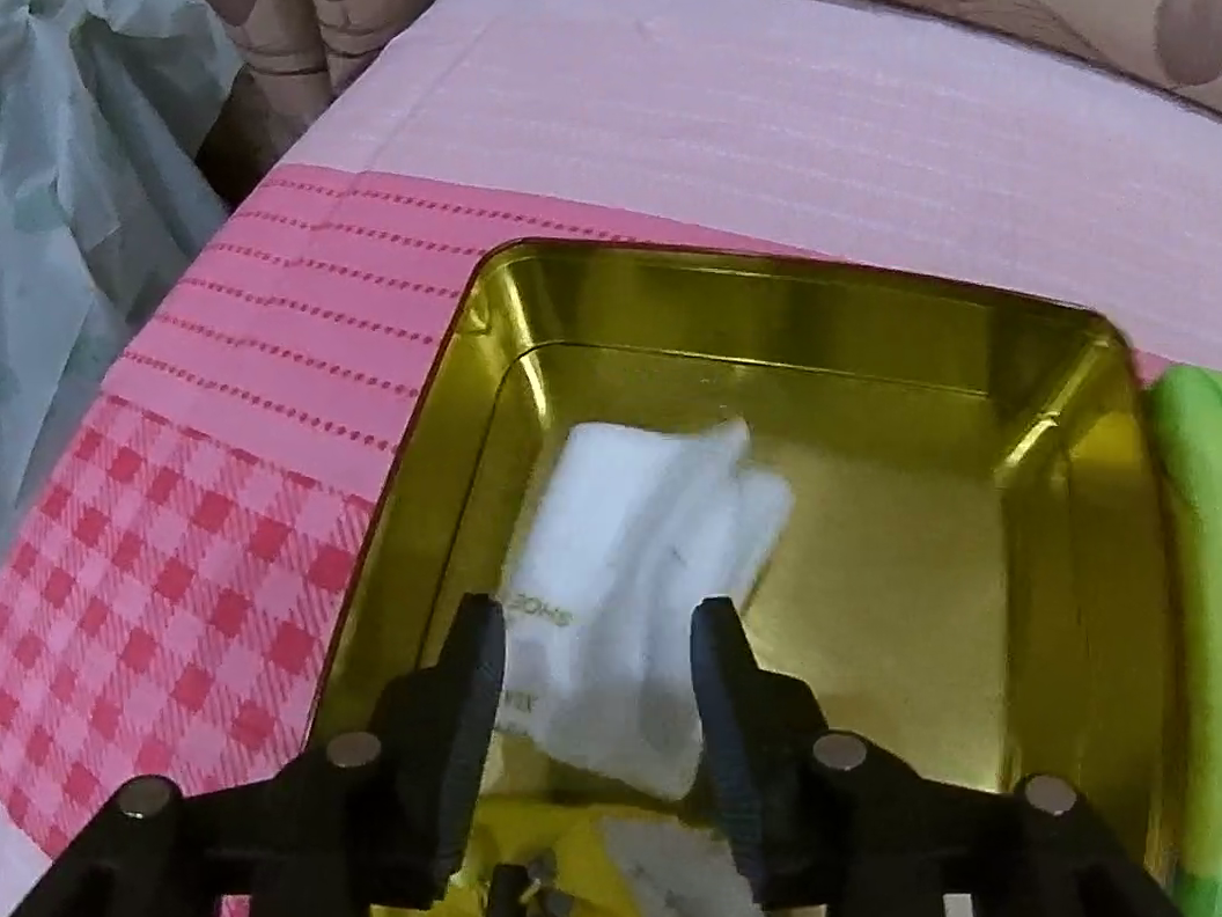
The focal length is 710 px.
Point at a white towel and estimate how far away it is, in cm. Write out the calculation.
Location: (648, 526)
Edges: (570, 764), (687, 436)
Apparent size = sqrt((687 - 570)^2 + (764 - 436)^2) = 348 px
True size: about 8.2 cm
Distance = focal length * true size / apparent size = 710 * 8.2 / 348 = 16.7 cm
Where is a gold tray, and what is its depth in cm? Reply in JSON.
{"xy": [969, 578], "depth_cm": 17.1}
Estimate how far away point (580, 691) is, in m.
0.149
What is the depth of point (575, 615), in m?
0.157
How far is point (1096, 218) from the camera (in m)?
0.231
